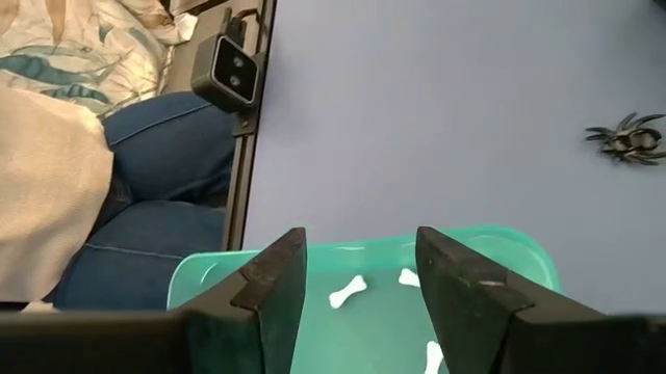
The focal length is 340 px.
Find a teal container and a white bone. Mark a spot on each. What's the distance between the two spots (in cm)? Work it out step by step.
Teal container: pixel (368, 337), depth: about 19.8 cm
White bone: pixel (357, 285), depth: about 20.9 cm
Difference in the image plane: about 2.8 cm
Depth difference = 20.9 - 19.8 = 1.1 cm
Straight-line distance = sqrt(difference in the image plane^2 + depth difference^2) = sqrt(2.8^2 + 1.1^2) = 3.0 cm
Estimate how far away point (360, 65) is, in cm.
25.9
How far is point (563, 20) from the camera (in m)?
0.20
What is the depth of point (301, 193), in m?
0.25
